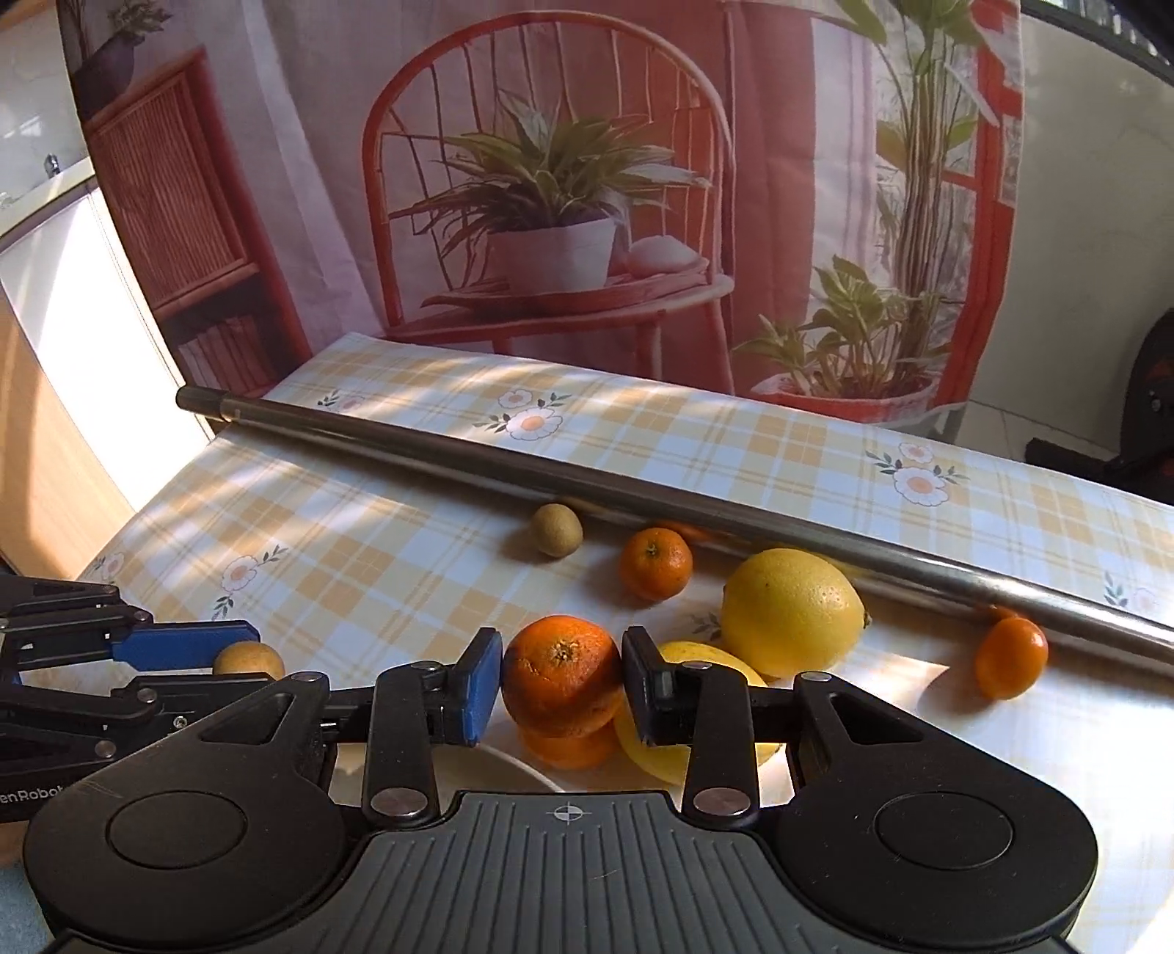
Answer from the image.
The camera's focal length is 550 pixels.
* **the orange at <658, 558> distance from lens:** 9.9 in
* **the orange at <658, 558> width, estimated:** 1.3 in
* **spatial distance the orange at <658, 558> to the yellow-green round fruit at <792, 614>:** 2.9 in
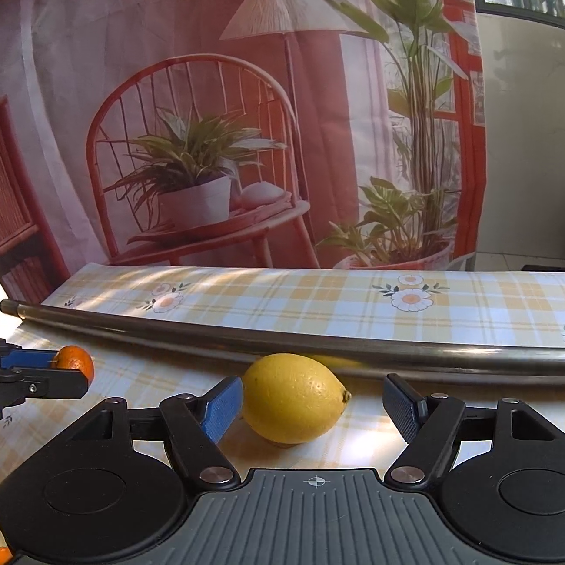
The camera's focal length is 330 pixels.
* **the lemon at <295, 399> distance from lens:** 6.5 in
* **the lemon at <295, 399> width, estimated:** 2.3 in
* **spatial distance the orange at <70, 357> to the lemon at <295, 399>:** 6.0 in
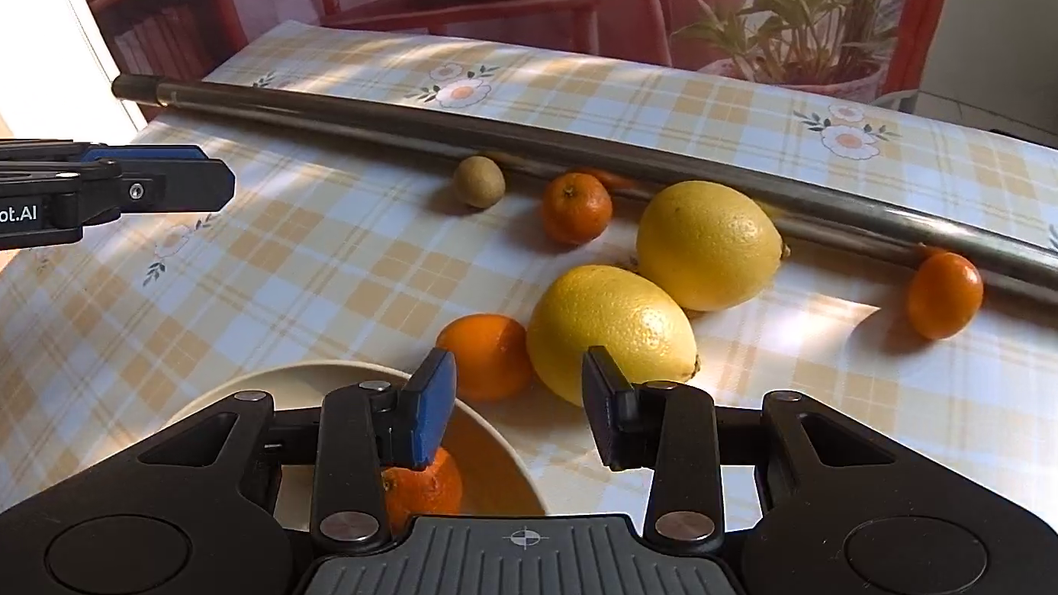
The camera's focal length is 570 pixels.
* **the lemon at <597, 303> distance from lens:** 7.6 in
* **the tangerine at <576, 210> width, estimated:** 1.3 in
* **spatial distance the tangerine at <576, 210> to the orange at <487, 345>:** 3.3 in
